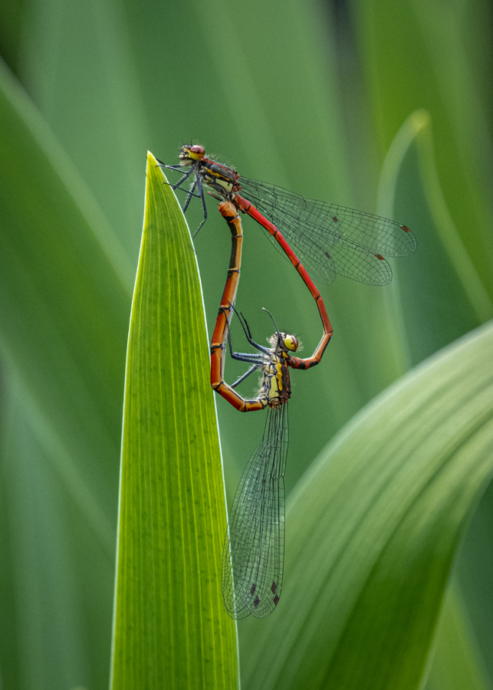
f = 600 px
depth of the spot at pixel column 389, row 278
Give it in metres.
0.074 m
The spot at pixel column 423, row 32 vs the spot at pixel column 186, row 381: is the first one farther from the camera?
Yes
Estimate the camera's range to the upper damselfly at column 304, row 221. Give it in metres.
0.074 m
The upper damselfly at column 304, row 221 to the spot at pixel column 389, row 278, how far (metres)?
0.013 m
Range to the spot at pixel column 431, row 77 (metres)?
0.080 m
